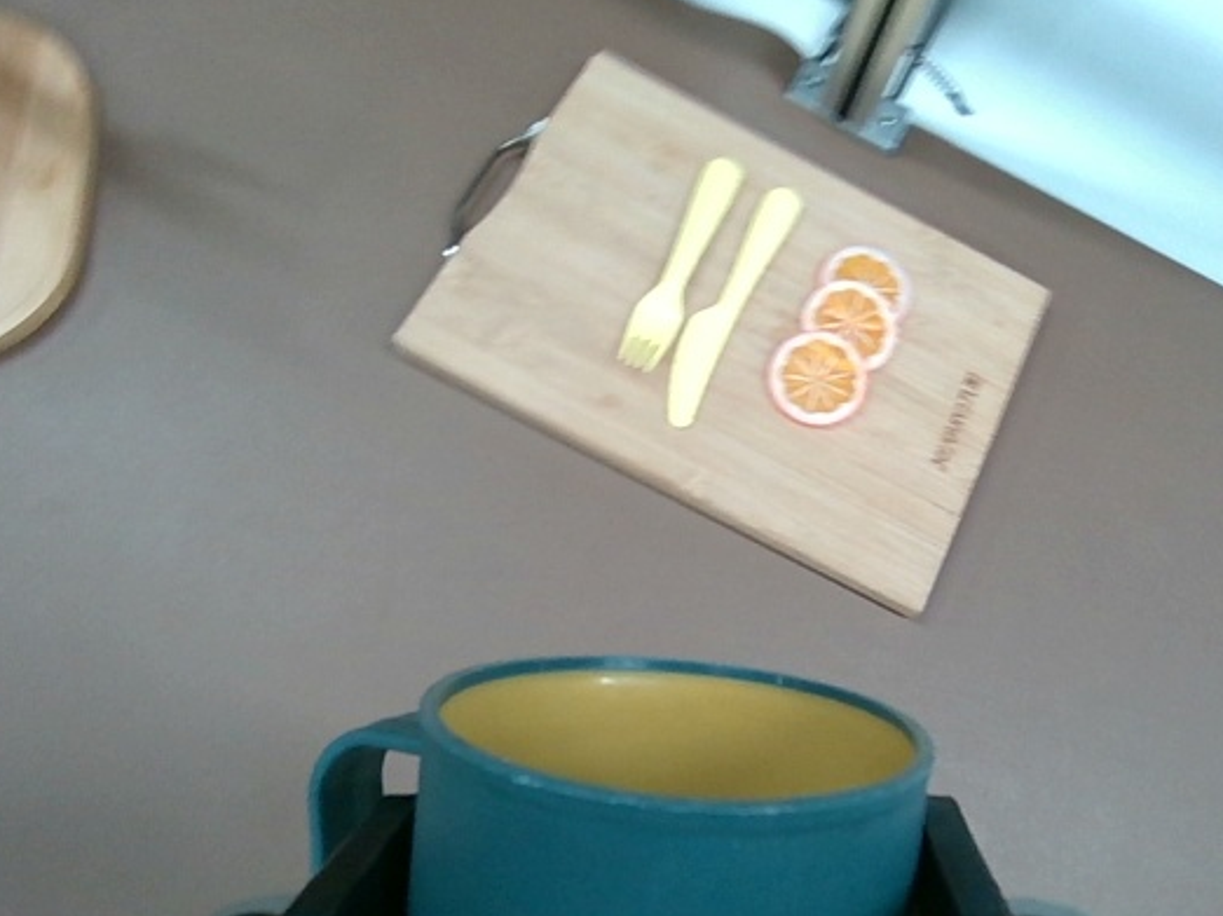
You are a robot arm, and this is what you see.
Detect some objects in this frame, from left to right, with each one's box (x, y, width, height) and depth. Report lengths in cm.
rectangular wooden cutting board: [394, 54, 653, 562], 51.1 cm
yellow fork: [619, 157, 126, 215], 51.8 cm
yellow knife: [668, 187, 136, 242], 52.2 cm
orange slice: [766, 330, 103, 96], 52.5 cm
orange slice: [801, 281, 96, 89], 54.1 cm
orange slice: [818, 246, 93, 73], 55.7 cm

